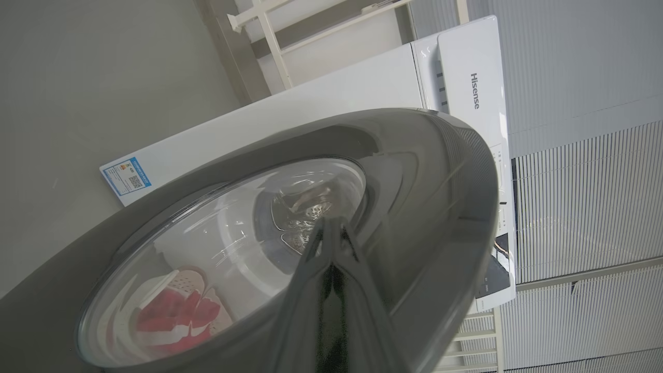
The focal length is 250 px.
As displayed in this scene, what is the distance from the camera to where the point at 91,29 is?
57.1cm

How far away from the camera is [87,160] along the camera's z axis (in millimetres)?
534

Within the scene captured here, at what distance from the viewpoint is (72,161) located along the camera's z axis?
51.1cm

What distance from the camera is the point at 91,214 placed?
21.18 inches

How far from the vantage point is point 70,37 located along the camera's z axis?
1.710ft

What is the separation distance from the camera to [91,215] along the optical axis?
53.8 centimetres
